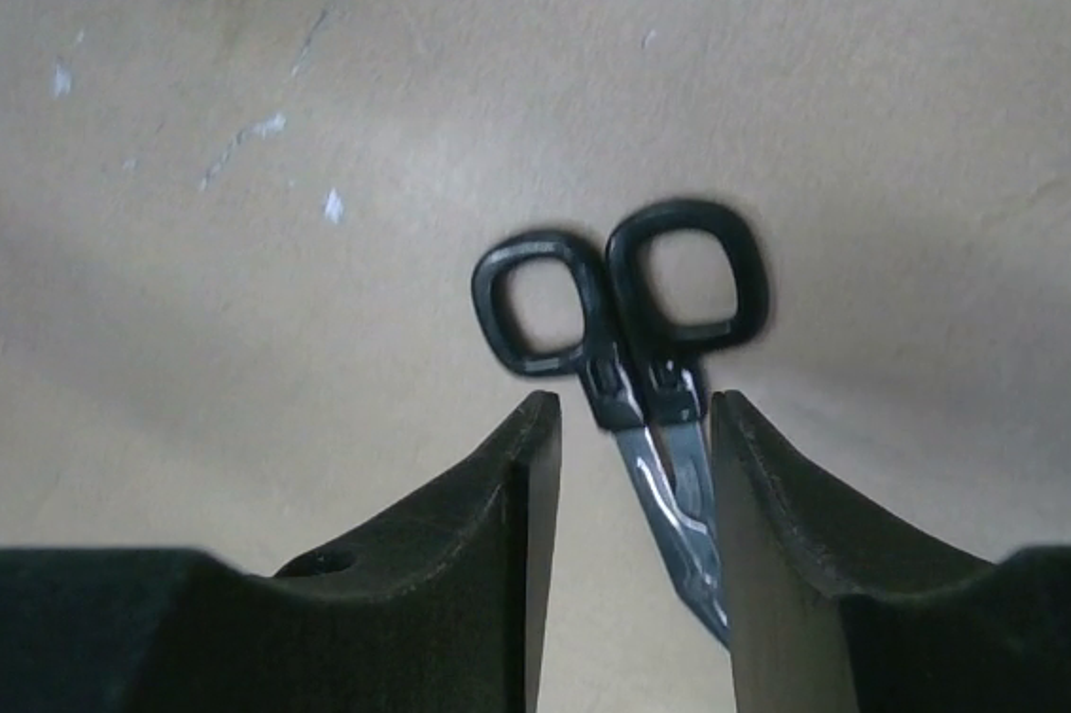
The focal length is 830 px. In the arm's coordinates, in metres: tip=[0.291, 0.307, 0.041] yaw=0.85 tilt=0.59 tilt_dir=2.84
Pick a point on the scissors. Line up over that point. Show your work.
Scissors: at (636, 354)
Spot straight below the gripper: (668, 351)
Gap right in the picture ~ -0.007 m
Gap up in the picture ~ -0.001 m
Picture right, in the arm's axes = (cos(yaw), sin(yaw)) = (cos(0.85), sin(0.85)) = (0.660, 0.751)
Picture up, in the arm's axes = (-sin(yaw), cos(yaw)) = (-0.751, 0.660)
Move = gap right * picture right + gap up * picture up = -0.007 * (0.660, 0.751) + (-0.001) * (-0.751, 0.660) = (-0.004, -0.006) m
Target = tip + move = (0.291, 0.307) + (-0.004, -0.006) = (0.287, 0.301) m
Distance to move = sqrt((-0.004)**2 + (-0.006)**2) = 0.007 m
Already lined up (within 0.02 m)? 0.007 < 0.02, so yes
